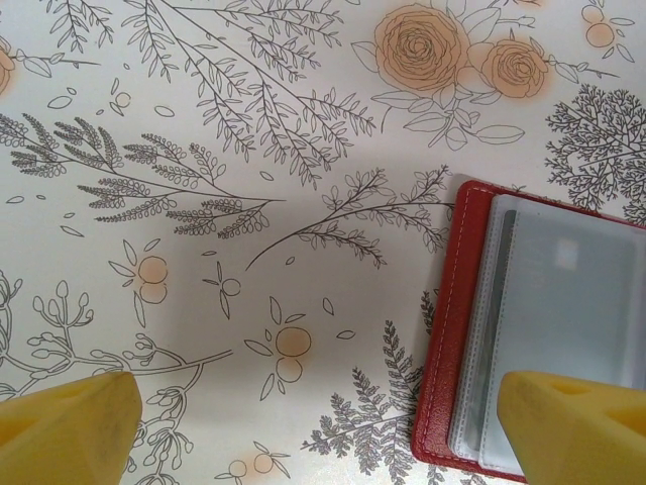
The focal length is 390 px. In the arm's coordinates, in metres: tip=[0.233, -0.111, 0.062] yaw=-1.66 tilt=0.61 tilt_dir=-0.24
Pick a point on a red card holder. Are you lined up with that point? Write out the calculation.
Red card holder: at (440, 381)
Spot straight below the gripper: (319, 358)
Error right in the image ≈ 0.044 m
Error up in the image ≈ -0.008 m
Image right, in the arm's axes = (cos(yaw), sin(yaw)) = (cos(-1.66), sin(-1.66)) = (-0.089, -0.996)
Image up, in the arm's axes = (-sin(yaw), cos(yaw)) = (0.996, -0.089)
Move = error right * image right + error up * image up = 0.044 * (-0.089, -0.996) + (-0.008) * (0.996, -0.089) = (-0.012, -0.043) m
Target = tip + move = (0.233, -0.111) + (-0.012, -0.043) = (0.221, -0.154) m
Length of the move = sqrt((-0.012)^2 + (-0.043)^2) = 0.045 m
Lined up (within 0.02 m)? 0.045 >= 0.02, so no
